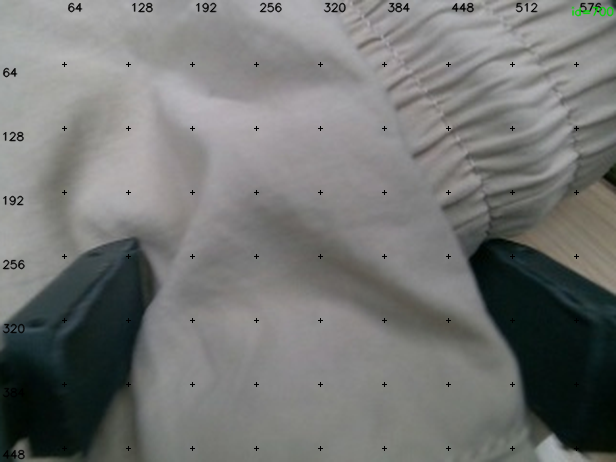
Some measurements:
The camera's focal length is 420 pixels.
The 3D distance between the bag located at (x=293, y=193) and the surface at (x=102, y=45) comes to 10.9 centimeters.
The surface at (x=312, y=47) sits 9.0 centimeters from the camera.
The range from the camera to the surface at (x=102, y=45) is 14.3 centimeters.
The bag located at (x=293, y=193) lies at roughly 8.4 centimeters from the camera.
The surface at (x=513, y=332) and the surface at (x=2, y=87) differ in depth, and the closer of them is the surface at (x=513, y=332).
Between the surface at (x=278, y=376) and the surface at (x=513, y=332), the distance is 4.9 centimeters.
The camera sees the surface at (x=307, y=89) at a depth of 9.3 centimeters.
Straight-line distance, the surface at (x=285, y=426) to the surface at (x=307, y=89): 6.9 centimeters.
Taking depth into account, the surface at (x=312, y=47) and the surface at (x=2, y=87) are 11.7 centimeters apart.
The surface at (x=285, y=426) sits 7.6 centimeters from the camera.
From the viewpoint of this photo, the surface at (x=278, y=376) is 8.0 centimeters away.
